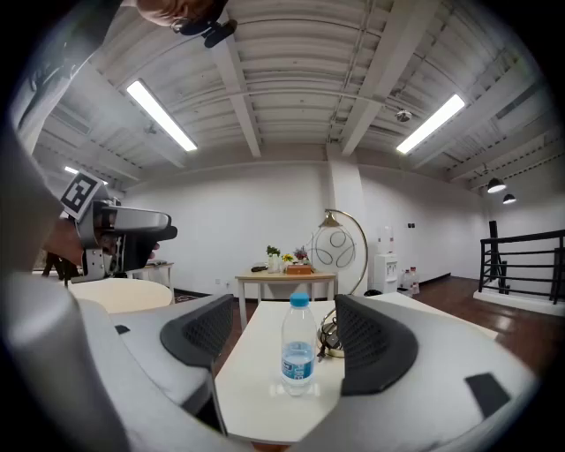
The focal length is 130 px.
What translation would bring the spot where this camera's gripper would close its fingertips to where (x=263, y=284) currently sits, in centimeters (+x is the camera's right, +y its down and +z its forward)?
(-35.2, 94.9, 216.6)

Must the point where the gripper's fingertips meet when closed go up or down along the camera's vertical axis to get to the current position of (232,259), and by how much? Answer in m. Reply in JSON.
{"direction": "down", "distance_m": 0.526}

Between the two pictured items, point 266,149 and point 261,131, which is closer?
point 261,131

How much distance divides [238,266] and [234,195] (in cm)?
134.4

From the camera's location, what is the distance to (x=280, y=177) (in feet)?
8.086

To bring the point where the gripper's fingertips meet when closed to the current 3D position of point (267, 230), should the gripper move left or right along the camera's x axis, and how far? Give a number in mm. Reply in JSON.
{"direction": "left", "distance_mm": 292}

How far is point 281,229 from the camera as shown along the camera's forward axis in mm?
2395

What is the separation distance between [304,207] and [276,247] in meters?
0.884

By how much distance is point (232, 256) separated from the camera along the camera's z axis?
2360 millimetres

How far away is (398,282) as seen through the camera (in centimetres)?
220.3

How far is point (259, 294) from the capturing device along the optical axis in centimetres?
217.9

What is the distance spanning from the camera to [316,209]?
7.943ft

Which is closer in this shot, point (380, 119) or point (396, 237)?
point (380, 119)

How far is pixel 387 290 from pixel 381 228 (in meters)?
1.083

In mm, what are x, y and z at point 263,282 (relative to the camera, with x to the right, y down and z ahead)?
(-203, 539, 1288)

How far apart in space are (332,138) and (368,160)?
38.32 inches

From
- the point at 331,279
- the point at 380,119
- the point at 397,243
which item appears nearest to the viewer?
the point at 331,279

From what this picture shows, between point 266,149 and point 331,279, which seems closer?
point 331,279

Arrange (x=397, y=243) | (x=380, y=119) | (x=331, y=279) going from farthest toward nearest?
(x=397, y=243) → (x=380, y=119) → (x=331, y=279)

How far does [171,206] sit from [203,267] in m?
1.588

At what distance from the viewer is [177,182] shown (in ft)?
8.187

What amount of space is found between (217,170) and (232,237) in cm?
145.4

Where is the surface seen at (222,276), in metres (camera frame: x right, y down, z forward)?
(-1.172, 0.912, 2.329)

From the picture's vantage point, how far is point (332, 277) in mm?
1276

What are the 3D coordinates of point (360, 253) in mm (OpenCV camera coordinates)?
(1319, 426, 2077)

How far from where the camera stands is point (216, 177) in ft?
8.131

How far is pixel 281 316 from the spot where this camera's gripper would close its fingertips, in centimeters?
54.3
